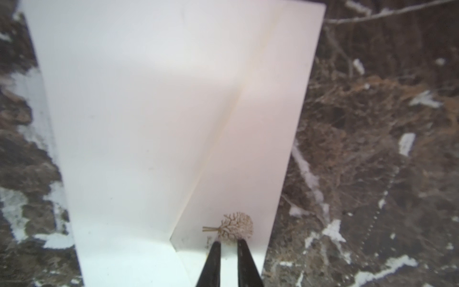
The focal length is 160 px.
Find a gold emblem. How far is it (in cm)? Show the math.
Pixel: (234, 226)
Edges: (209, 231), (253, 223)
Size in pixels = √((253 - 209)² + (231 - 223)²) = 45 px
Actual size ≈ 2.5 cm
Distance = focal length × actual size / size in pixels = 160 × 2.5 / 45 = 8.9 cm
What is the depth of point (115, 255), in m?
0.097
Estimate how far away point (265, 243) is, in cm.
9.6
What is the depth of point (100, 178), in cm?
8.2
